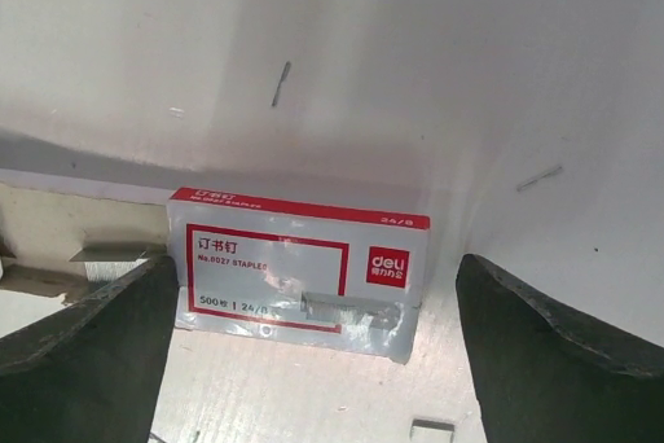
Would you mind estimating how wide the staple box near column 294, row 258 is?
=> 3.7 centimeters.
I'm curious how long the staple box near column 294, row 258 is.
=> 6.5 centimeters.
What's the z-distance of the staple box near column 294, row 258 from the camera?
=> 14.1 centimeters.
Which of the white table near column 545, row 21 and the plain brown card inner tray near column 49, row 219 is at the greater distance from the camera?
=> The plain brown card inner tray.
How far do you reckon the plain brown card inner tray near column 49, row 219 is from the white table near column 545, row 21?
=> 14.3 centimeters.
